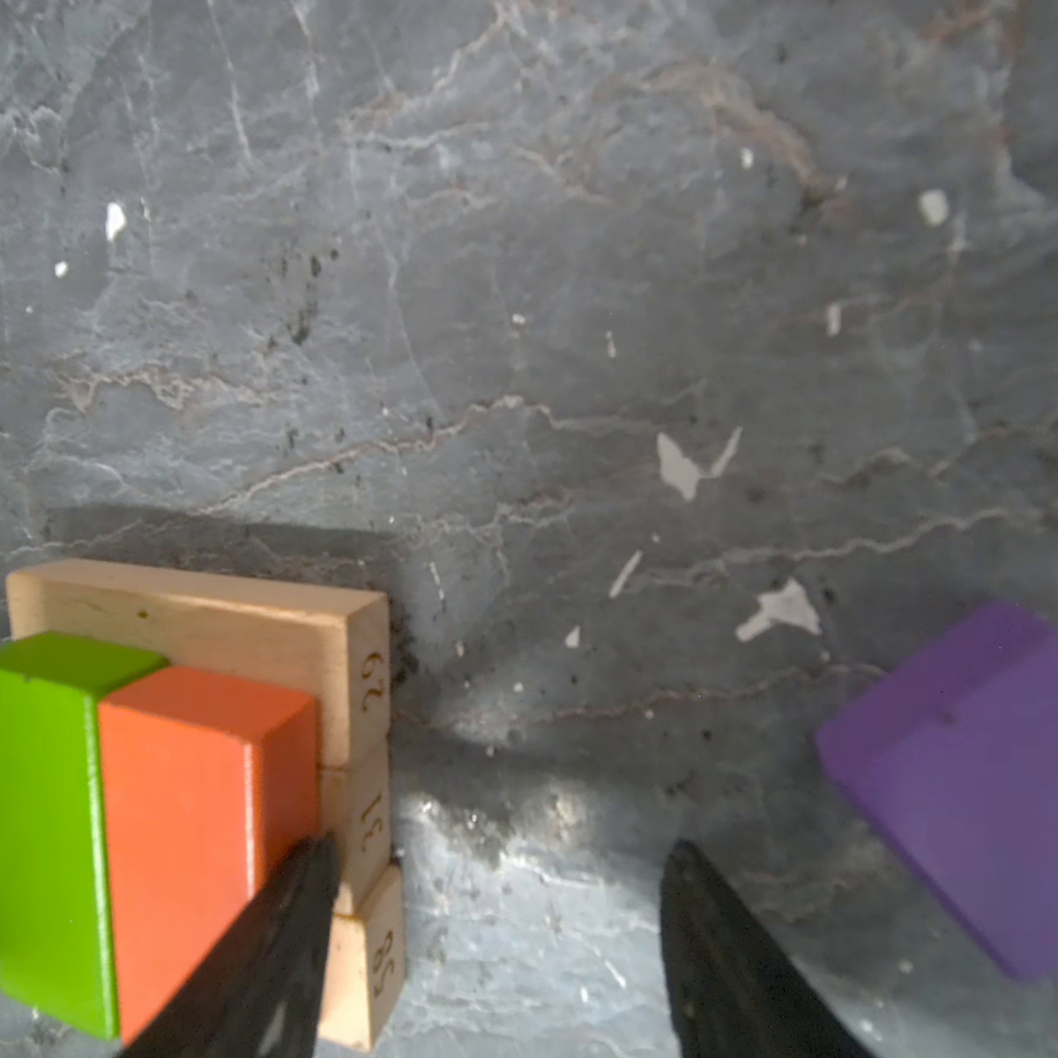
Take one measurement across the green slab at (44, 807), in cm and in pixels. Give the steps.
Real size ≈ 6.2 cm
Edges: (19, 1000), (68, 635)
Size in pixels = √((68 − 19)² + (1000 − 635)²) = 368 px
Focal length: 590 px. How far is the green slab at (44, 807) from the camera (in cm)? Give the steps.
Depth = focal length × real size / size in pixels = 590 × 6.2 / 368 = 9.9 cm
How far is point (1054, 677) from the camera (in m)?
0.064
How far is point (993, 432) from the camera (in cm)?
7.5
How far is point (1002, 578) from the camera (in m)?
0.077
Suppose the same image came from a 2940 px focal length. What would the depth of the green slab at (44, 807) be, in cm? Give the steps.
Depth = focal length × real size / size in pixels = 2940 × 6.2 / 368 = 49.5 cm
